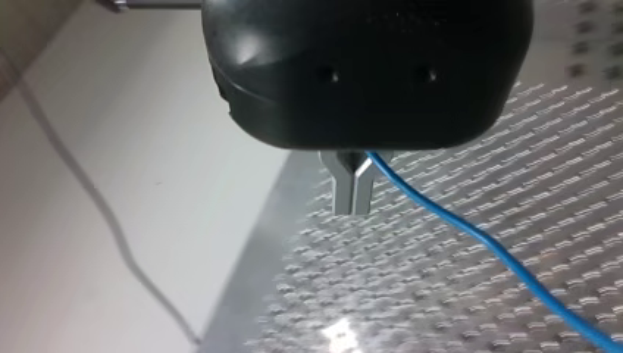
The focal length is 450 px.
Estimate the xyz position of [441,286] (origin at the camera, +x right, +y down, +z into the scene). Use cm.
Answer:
(9.8, 7.5, 35.2)

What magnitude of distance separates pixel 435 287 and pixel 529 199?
10.8 centimetres

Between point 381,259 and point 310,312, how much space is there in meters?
0.074

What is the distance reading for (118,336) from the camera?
42.5 centimetres

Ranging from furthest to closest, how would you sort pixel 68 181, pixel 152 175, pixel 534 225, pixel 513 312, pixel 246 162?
pixel 68 181 → pixel 152 175 → pixel 246 162 → pixel 534 225 → pixel 513 312

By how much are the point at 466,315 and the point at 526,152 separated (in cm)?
15.7

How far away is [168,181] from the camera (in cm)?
52.2

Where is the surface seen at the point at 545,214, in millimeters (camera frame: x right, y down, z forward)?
(183, 19, 358)

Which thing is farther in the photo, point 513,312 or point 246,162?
point 246,162

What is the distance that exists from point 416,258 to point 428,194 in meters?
0.062

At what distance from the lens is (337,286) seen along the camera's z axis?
1.243 feet

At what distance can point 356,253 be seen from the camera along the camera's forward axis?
0.389 metres

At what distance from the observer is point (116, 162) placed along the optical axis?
0.570 m

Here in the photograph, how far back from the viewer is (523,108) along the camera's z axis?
419 millimetres

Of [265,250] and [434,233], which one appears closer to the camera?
[434,233]

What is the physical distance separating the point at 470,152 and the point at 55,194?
0.510 metres

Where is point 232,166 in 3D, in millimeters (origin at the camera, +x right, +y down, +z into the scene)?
(-94, -26, 500)

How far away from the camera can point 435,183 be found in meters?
0.403

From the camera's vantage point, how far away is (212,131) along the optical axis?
54.8 centimetres

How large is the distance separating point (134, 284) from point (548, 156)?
1.341 feet

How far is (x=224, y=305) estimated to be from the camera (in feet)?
1.327

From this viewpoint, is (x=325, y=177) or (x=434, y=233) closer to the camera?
(x=434, y=233)

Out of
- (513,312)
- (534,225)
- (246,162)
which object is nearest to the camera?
(513,312)
